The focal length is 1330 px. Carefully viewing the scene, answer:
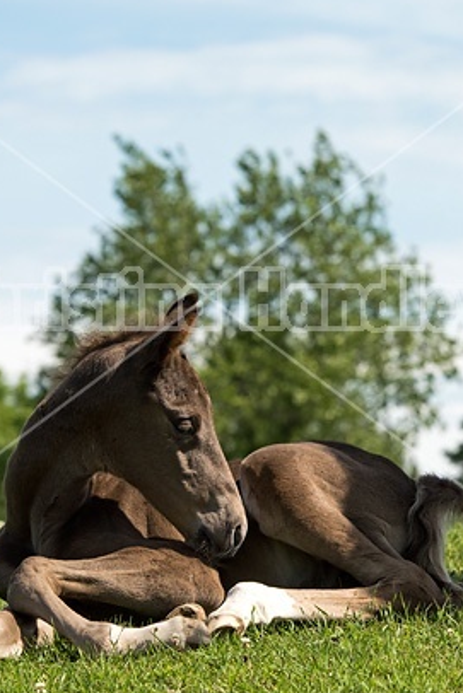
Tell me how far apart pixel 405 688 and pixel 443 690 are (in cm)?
17

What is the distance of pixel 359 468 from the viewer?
8.68m

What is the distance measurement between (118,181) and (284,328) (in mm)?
8593

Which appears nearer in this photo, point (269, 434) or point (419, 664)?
point (419, 664)

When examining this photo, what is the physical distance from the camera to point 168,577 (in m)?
7.48

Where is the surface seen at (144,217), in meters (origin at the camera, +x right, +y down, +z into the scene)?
(-3.12, -4.62, 47.56)

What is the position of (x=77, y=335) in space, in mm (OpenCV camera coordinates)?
(-965, -70, 8347)

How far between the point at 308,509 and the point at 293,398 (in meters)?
34.9

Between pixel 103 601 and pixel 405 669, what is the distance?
181 centimetres

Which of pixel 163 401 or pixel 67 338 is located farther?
pixel 67 338

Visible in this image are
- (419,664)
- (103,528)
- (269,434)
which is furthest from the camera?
(269,434)

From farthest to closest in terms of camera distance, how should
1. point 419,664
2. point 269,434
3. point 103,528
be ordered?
point 269,434
point 103,528
point 419,664

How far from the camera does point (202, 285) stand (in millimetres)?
43571

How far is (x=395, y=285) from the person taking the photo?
46.5 m

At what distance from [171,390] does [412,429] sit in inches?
1542

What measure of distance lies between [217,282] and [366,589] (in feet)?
124

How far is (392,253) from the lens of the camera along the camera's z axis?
4730cm

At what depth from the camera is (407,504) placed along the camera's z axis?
8.69 m

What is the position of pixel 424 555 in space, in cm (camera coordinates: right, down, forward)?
(120, 131, 839)

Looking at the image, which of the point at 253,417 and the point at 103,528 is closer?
the point at 103,528

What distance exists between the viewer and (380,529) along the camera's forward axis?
8.28m

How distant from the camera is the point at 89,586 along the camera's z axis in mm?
7350

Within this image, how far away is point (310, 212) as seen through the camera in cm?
4713
